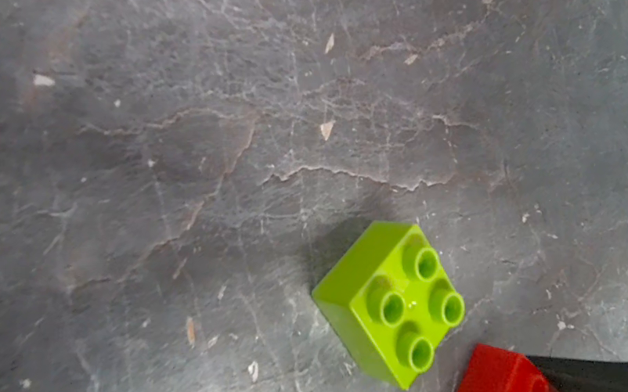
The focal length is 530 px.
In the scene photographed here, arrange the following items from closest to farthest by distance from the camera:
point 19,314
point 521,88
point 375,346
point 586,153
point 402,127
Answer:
1. point 19,314
2. point 375,346
3. point 402,127
4. point 521,88
5. point 586,153

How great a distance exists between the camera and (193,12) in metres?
0.134

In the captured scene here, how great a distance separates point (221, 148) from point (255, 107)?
0.015 m

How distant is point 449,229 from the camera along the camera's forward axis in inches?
7.32

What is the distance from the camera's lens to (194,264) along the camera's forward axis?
0.134m

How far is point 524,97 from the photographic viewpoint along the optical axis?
8.29 inches

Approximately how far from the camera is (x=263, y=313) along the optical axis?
0.145 meters

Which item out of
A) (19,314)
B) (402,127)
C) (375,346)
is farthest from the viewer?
(402,127)

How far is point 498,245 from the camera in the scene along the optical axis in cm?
20.1

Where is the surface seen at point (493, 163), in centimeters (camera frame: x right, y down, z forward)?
(6.7, -1.1, 20.0)

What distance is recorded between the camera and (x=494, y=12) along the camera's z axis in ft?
0.660

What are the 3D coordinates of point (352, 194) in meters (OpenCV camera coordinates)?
(0.012, -0.001, 0.163)

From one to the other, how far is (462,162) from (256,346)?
9.7 cm

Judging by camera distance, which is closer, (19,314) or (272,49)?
(19,314)

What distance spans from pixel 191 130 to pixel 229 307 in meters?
0.045

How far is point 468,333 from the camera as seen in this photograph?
7.53 inches

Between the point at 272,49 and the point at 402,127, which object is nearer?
the point at 272,49

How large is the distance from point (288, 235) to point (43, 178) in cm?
6.5

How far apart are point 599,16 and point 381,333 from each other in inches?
7.32

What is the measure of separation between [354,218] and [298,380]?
0.156 feet

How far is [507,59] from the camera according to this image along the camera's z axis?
0.205 metres

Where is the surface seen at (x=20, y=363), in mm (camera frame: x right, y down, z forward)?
(-64, 34, 112)
